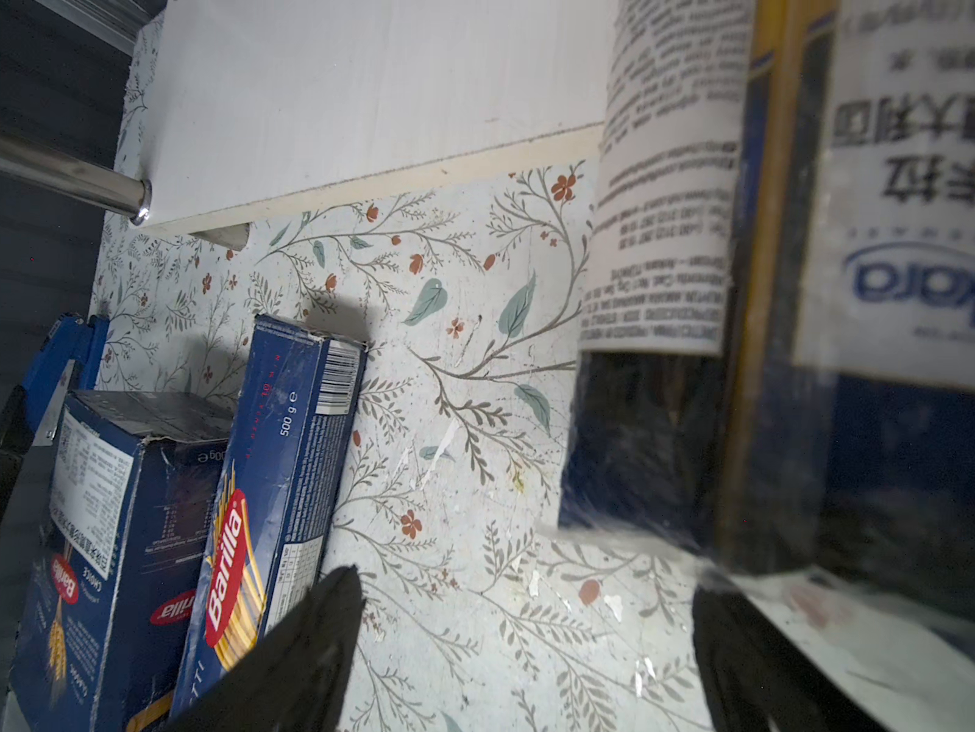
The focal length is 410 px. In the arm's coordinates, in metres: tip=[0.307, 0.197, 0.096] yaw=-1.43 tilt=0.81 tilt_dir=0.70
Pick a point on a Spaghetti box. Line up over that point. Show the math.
Spaghetti box: at (305, 367)
Spot straight below the gripper: (623, 527)
Gap right in the image ~ -0.163 m
Gap up in the image ~ 0.070 m
Image right, in the arm's axes = (cos(yaw), sin(yaw)) = (cos(-1.43), sin(-1.43)) = (0.140, -0.990)
Image up, in the arm's axes = (-sin(yaw), cos(yaw)) = (0.990, 0.140)
Move = gap right * image right + gap up * image up = -0.163 * (0.140, -0.990) + 0.070 * (0.990, 0.140) = (0.046, 0.171) m
Goal = tip + move = (0.307, 0.197) + (0.046, 0.171) = (0.353, 0.368) m
Length of the move = sqrt(0.046**2 + 0.171**2) = 0.177 m
Lined up to begin with (within 0.02 m)? 0.177 >= 0.02, so no
